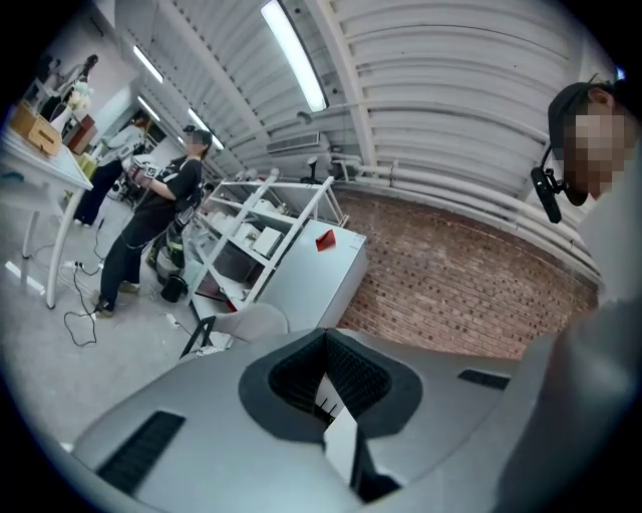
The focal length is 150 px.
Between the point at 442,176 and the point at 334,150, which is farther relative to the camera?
the point at 334,150

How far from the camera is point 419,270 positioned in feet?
4.492

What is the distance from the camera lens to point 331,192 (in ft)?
4.868

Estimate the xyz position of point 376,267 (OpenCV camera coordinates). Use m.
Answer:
(0.553, 0.132, 1.546)

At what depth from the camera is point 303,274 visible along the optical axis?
108.0cm

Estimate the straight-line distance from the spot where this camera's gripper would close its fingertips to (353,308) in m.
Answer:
1.448

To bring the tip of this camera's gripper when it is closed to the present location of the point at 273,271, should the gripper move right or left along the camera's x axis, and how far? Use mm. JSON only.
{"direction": "left", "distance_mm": 426}

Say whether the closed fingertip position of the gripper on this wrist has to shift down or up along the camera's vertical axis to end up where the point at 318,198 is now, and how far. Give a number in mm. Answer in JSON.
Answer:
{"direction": "up", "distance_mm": 561}

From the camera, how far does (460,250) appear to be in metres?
1.269

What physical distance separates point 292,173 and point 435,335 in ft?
10.305

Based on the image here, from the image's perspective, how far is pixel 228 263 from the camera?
60.59 inches

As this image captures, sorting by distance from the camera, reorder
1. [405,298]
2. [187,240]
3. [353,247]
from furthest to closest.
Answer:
[187,240] → [405,298] → [353,247]

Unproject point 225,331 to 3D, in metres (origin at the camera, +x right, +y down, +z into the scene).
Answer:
(-0.592, 0.461, 0.760)

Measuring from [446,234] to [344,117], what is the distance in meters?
1.863

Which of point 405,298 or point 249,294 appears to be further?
point 405,298

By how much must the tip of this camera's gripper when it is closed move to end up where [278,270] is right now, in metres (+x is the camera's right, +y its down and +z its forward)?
(-0.371, 0.070, 1.065)

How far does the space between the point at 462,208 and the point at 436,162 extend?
630mm

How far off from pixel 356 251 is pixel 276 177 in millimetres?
1642

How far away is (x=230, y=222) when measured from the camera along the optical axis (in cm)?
179.1

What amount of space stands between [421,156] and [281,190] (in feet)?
5.878

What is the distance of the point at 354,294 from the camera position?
1.460m

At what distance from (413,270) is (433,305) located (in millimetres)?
390

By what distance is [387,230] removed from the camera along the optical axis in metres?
1.683

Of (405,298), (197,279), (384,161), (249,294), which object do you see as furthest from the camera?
(384,161)

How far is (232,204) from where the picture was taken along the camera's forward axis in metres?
2.001

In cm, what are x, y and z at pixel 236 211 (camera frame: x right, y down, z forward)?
(-146.2, -71.2, 227.8)

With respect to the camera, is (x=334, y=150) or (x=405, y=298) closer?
(x=405, y=298)
